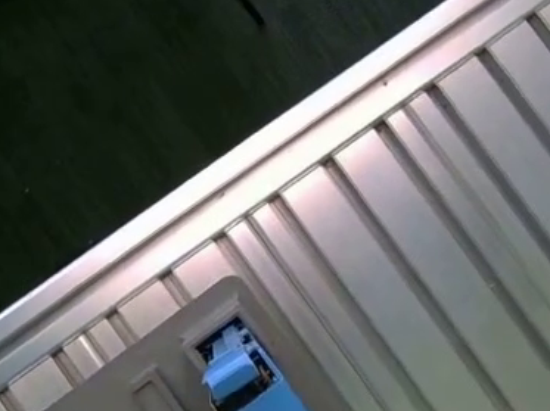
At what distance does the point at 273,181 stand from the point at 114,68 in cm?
90.9

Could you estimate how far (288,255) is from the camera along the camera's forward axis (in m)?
0.35

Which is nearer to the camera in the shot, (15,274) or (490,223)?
(490,223)

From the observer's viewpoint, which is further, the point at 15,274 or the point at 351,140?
the point at 15,274

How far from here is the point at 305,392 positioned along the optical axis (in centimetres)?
33.6

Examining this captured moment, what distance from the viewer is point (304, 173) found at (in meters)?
0.36

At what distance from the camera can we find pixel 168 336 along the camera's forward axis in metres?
0.33

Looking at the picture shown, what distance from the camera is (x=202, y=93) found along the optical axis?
1.17 m

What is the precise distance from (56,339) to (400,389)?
206 millimetres

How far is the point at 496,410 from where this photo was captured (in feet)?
1.16

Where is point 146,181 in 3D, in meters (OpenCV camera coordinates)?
(-0.254, -0.046, 1.140)

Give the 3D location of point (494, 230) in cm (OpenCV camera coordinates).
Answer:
(13.2, 1.6, 36.5)

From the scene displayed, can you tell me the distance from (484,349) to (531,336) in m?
0.03

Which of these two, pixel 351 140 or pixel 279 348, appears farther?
pixel 351 140

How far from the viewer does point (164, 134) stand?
3.791 ft

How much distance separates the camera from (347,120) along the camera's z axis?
36.4 cm

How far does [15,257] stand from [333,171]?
3.022 feet
